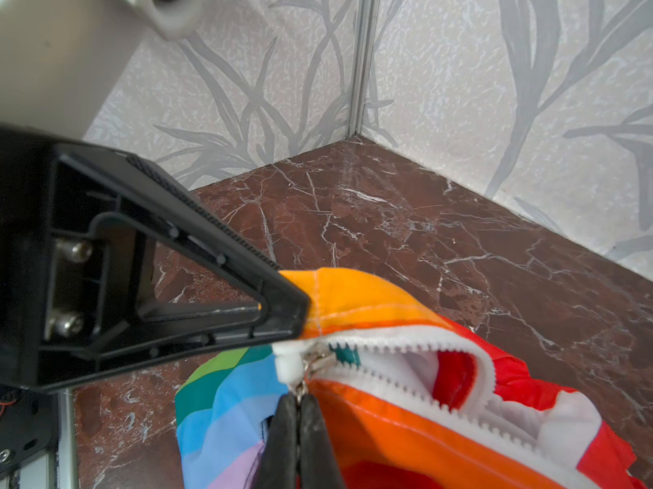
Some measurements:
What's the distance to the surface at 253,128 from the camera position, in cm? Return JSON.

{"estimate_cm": 64.7}

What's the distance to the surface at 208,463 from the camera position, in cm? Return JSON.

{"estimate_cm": 21.4}

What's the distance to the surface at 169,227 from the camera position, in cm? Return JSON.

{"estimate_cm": 7.7}

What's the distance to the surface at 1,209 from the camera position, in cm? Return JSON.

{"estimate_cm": 5.4}

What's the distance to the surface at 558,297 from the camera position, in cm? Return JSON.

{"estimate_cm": 42.2}

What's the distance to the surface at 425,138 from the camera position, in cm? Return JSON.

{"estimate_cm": 68.9}

